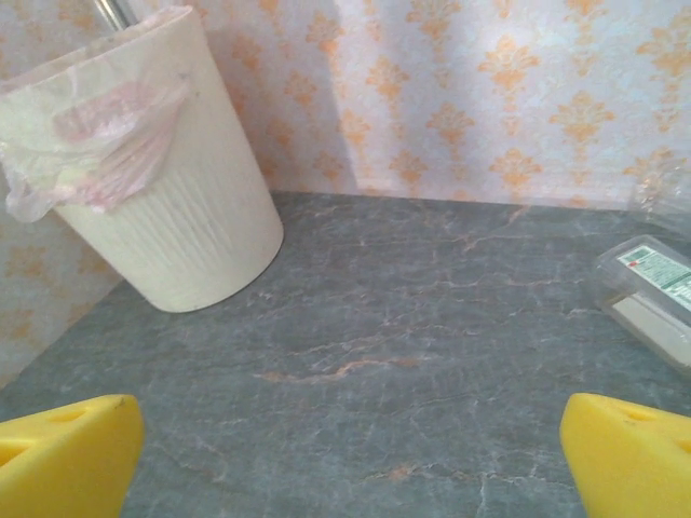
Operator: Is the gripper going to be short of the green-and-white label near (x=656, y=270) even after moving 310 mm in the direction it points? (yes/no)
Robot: No
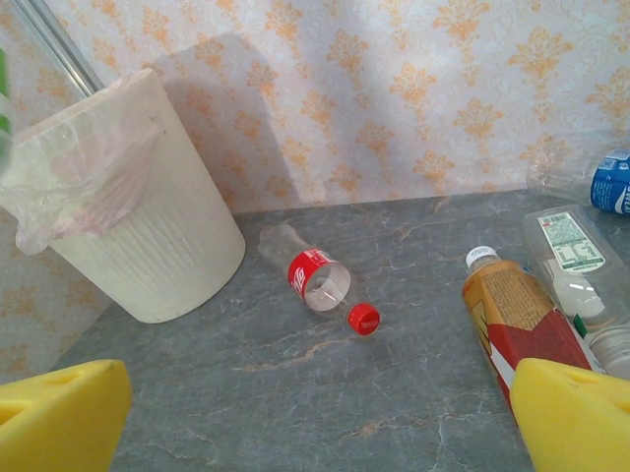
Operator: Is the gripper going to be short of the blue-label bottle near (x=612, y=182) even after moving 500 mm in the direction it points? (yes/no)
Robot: No
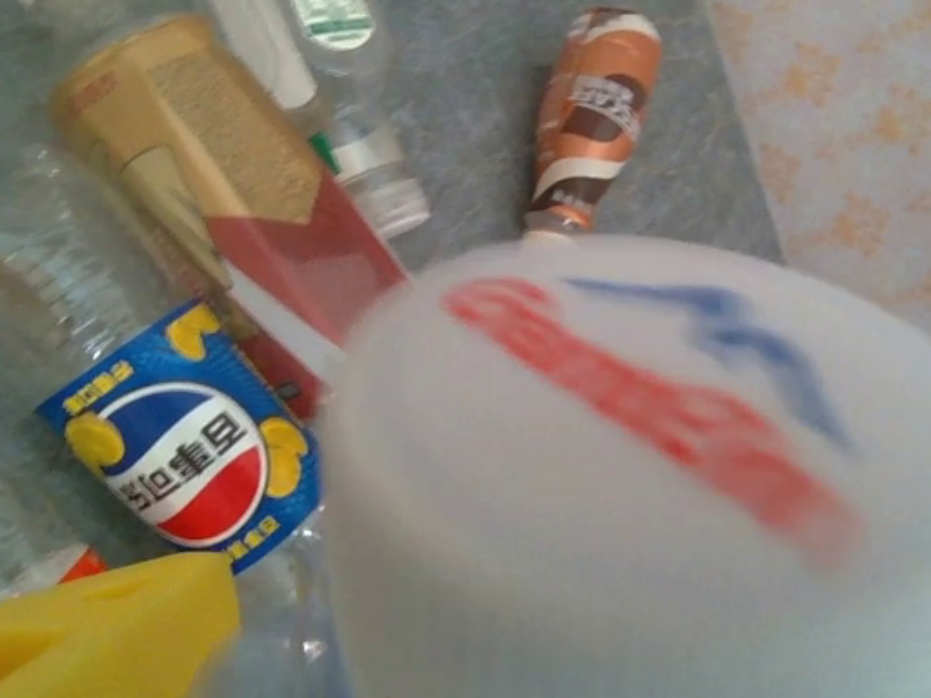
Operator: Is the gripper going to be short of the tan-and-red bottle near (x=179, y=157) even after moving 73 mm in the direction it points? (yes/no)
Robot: Yes
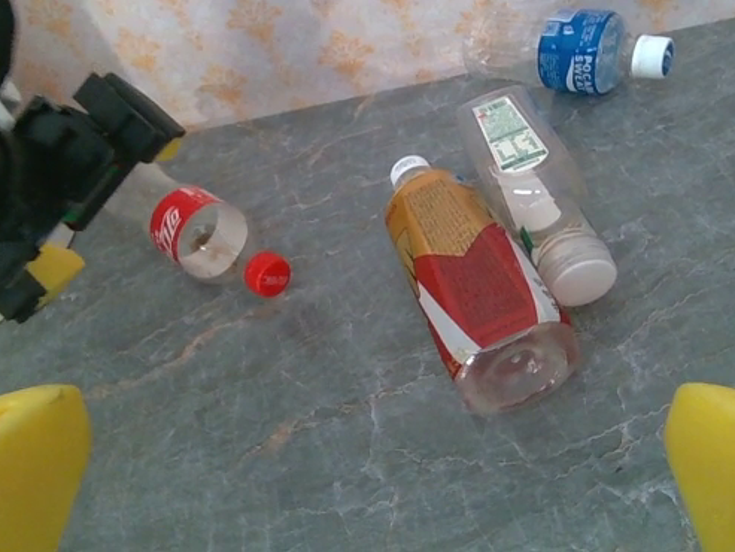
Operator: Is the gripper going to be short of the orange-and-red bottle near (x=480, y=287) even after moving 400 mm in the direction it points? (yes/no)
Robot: No
